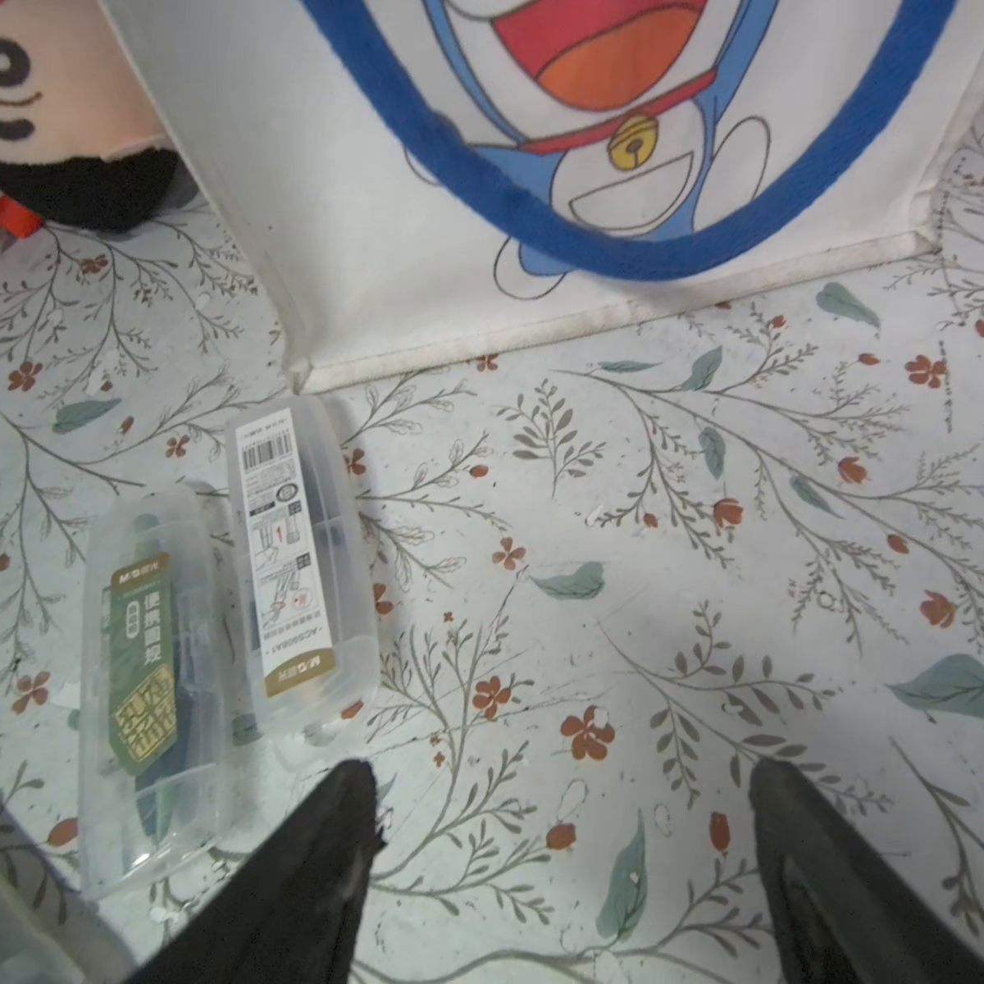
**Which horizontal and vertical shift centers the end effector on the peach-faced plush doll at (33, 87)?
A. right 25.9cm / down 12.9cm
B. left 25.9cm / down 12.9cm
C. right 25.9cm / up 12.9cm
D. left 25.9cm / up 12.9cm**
D

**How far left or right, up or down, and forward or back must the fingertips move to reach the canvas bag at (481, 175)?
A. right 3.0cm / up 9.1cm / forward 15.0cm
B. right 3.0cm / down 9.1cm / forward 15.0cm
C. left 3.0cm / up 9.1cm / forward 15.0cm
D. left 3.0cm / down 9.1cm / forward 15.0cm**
C

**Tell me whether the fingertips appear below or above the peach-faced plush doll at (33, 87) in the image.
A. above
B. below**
B

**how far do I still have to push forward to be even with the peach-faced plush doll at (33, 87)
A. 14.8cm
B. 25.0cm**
B

